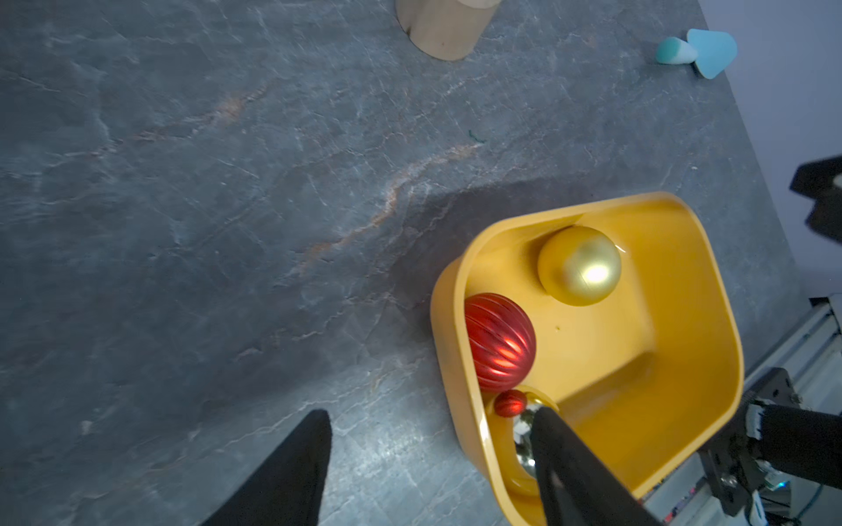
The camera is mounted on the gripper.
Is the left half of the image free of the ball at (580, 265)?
Yes

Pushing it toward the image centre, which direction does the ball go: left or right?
Left

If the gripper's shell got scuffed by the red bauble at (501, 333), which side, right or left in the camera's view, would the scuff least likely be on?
Left

